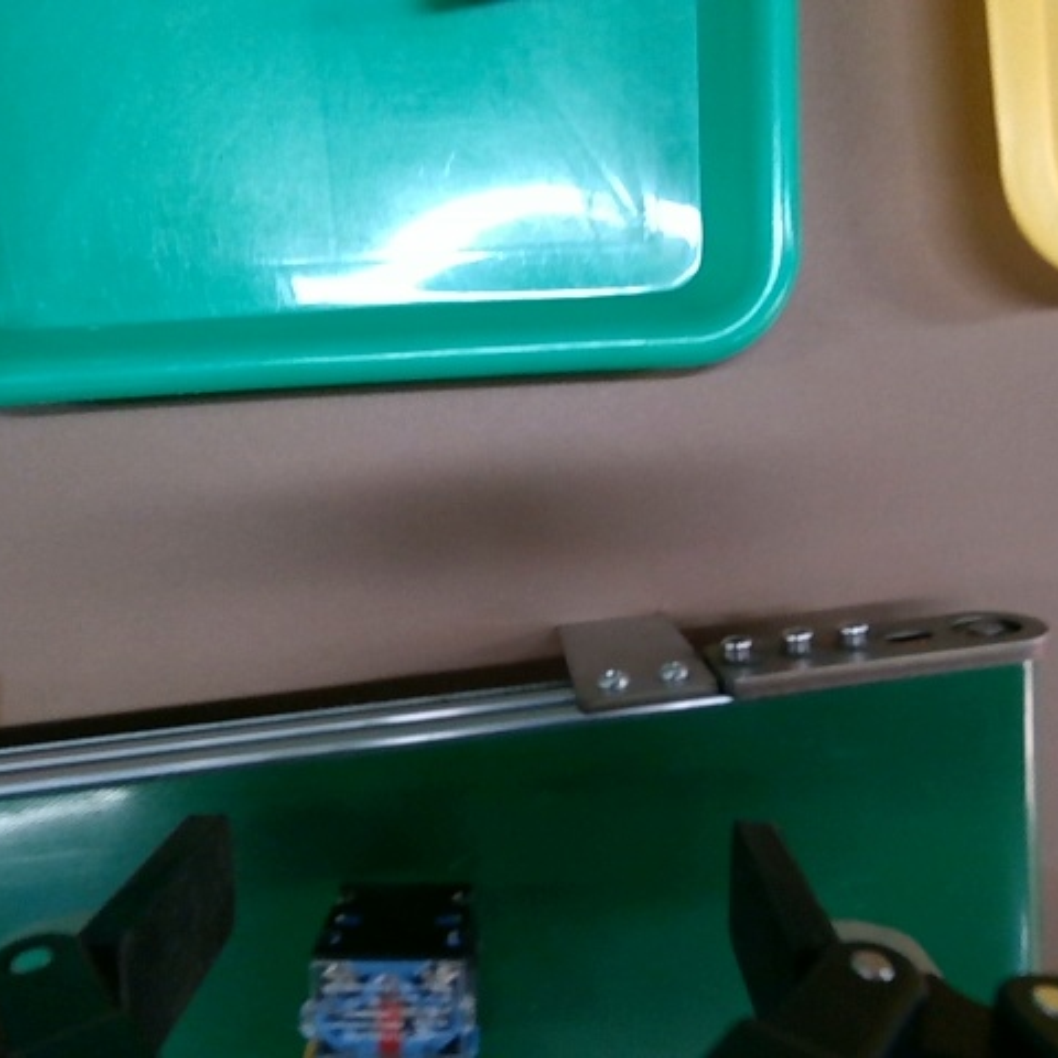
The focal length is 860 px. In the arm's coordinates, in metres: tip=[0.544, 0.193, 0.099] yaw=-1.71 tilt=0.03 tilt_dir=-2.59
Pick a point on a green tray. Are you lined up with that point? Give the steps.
Green tray: pixel (102, 197)
Spot straight below the gripper: (495, 767)
Gap right in the image ≈ -0.111 m
Gap up in the image ≈ 0.144 m
Image right, in the arm's axes = (cos(yaw), sin(yaw)) = (cos(-1.71), sin(-1.71)) = (-0.139, -0.990)
Image up, in the arm's axes = (-sin(yaw), cos(yaw)) = (0.990, -0.139)
Move = gap right · image right + gap up · image up = -0.111 · (-0.139, -0.990) + 0.144 · (0.990, -0.139) = (0.158, 0.090) m
New position = tip + move = (0.544, 0.193) + (0.158, 0.090) = (0.702, 0.283) m
Length of the move = √(0.158² + 0.090²) = 0.182 m
Lined up (within 0.02 m)? 0.182 ≥ 0.02, so no
